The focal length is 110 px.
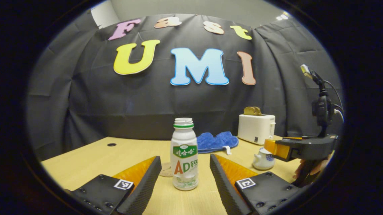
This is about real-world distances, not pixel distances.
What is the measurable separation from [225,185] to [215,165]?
0.047 metres

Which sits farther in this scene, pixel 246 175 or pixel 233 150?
pixel 233 150

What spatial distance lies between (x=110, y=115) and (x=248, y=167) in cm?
77.8

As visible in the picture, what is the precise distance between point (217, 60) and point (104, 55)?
0.853 metres

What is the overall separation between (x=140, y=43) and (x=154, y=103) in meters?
0.523

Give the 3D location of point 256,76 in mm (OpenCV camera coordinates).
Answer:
(497, -272, 677)

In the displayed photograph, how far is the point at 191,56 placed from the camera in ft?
2.008

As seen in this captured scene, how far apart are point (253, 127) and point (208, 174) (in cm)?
35.5

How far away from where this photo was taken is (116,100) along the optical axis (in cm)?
54.5

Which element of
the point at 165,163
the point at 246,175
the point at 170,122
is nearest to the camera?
the point at 246,175

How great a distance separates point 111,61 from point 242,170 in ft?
2.918

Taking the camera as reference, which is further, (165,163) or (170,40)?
(170,40)

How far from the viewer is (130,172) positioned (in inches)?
3.24

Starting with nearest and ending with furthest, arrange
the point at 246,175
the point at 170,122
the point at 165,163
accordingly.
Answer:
the point at 246,175
the point at 165,163
the point at 170,122

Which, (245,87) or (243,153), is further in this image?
(245,87)

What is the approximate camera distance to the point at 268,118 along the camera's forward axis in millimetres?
410

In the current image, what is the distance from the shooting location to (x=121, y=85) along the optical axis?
55.1 centimetres

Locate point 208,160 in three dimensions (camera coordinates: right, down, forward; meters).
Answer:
(0.071, 0.228, 0.362)

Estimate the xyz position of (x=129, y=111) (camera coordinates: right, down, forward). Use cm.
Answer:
(-36.7, 2.8, 55.9)

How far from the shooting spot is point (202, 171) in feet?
0.935

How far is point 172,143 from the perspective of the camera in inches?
7.42

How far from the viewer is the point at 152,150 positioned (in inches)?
17.73

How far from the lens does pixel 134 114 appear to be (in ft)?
1.850
